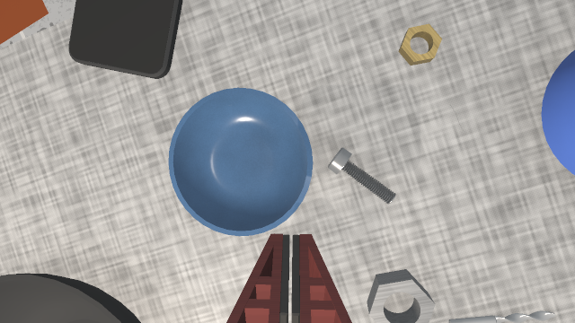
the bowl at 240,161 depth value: 220 mm
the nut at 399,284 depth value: 196 mm
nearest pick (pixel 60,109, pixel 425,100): pixel 425,100
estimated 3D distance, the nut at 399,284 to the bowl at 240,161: 118 mm
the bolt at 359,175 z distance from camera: 203 mm
